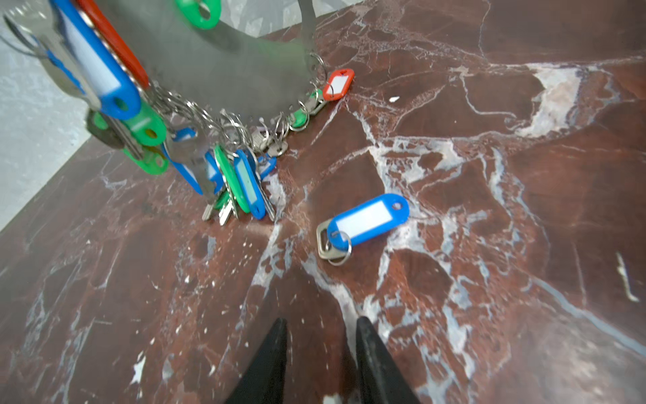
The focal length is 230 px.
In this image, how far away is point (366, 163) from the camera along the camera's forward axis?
157 millimetres

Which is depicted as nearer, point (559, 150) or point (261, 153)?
point (559, 150)

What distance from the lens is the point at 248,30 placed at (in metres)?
0.43

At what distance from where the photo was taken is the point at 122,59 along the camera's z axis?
10.4 centimetres

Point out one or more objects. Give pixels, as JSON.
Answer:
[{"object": "keyring", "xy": [205, 23]}]

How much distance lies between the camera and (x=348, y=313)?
0.11m

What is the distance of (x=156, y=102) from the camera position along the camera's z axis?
0.12 metres

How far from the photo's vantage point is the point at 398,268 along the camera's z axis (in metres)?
0.12

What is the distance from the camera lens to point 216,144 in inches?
6.01

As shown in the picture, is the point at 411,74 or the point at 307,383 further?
the point at 411,74

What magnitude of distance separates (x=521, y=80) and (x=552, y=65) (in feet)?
0.06

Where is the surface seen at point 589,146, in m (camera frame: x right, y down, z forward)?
(0.134, -0.026, 0.113)

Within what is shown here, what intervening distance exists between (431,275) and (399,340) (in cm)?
3.1

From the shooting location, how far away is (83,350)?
15.9 centimetres

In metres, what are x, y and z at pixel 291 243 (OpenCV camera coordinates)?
(-0.020, 0.025, 0.145)

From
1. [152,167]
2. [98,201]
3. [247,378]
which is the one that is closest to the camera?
[247,378]

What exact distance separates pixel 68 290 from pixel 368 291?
26.5 cm

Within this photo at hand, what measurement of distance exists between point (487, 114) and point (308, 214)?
0.422 ft
